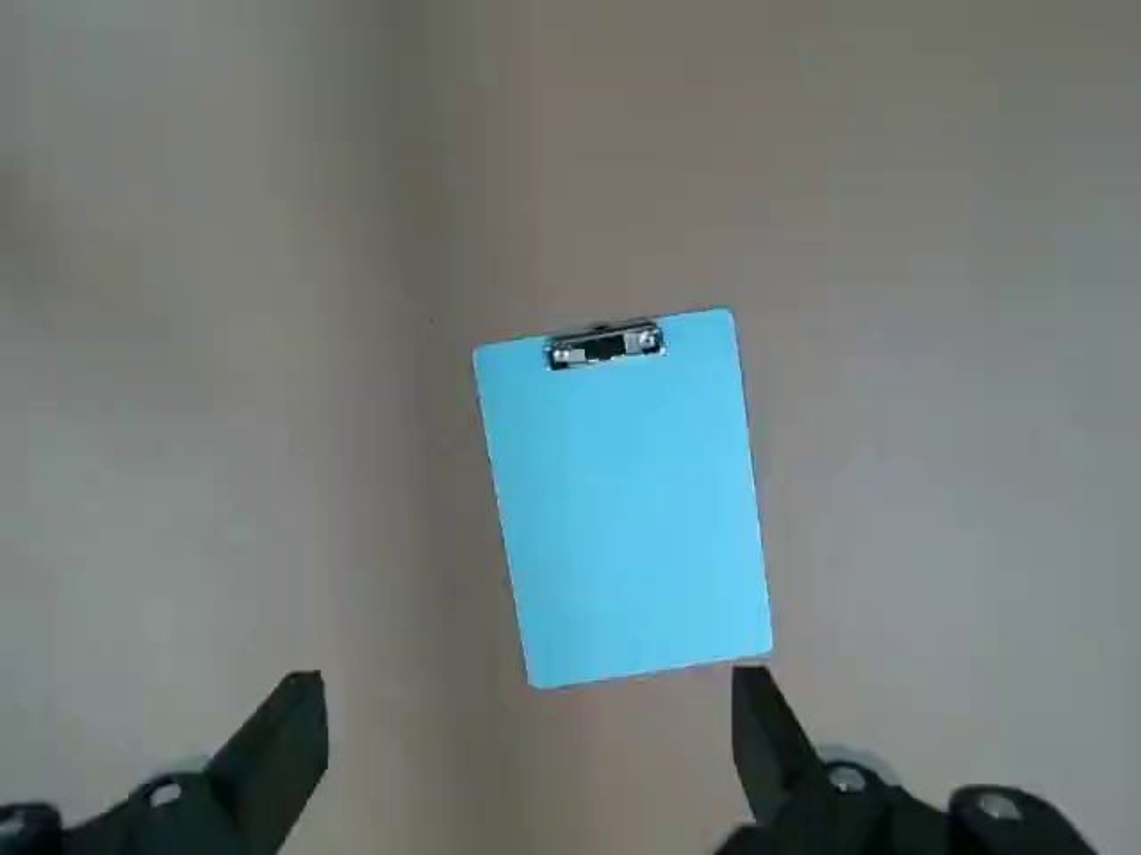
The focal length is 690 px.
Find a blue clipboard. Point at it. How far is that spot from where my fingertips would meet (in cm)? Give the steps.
Where the fingertips would meet: pixel (535, 672), depth ≈ 15.6 cm
Blue clipboard: pixel (615, 423), depth ≈ 59.1 cm
Forward = object depth − fingertip depth = 59.1 − 15.6 = 43.5 cm
Right of the fingertips ≈ 4.5 cm
Down from the fingertips ≈ -6.1 cm
Total distance = √(forward² + right² + down²) = √(43.5² + 4.5² + (-6.1)²) = 44.2 cm
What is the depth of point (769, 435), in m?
0.592
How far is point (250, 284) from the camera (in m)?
0.572
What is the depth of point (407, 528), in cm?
59.3
